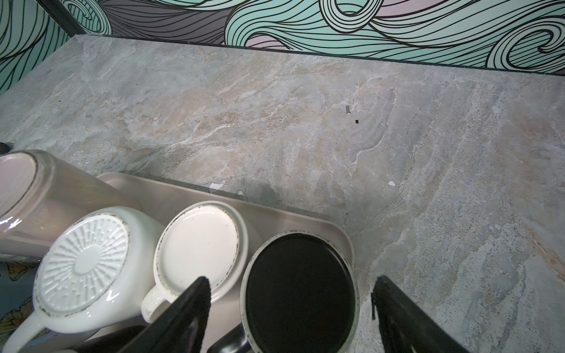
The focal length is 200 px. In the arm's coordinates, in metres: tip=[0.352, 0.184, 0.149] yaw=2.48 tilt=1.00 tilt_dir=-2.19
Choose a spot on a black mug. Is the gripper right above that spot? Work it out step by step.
Black mug: at (299, 293)
Where the gripper would land: (292, 290)
Offset right in the image ≈ 0.004 m
Offset up in the image ≈ -0.002 m
Image right, in the arm's axes = (cos(yaw), sin(yaw)) = (cos(2.48), sin(2.48)) = (-0.789, 0.614)
Image up, in the arm's axes = (-sin(yaw), cos(yaw)) = (-0.614, -0.789)
Move = offset right * image right + offset up * image up = 0.004 * (-0.789, 0.614) + (-0.002) * (-0.614, -0.789) = (-0.002, 0.004) m
New position = tip + move = (0.352, 0.184) + (-0.002, 0.004) = (0.350, 0.188) m
Length of the move = sqrt((-0.002)^2 + 0.004^2) = 0.004 m
Lined up (within 0.02 m)? 0.004 < 0.02, so yes
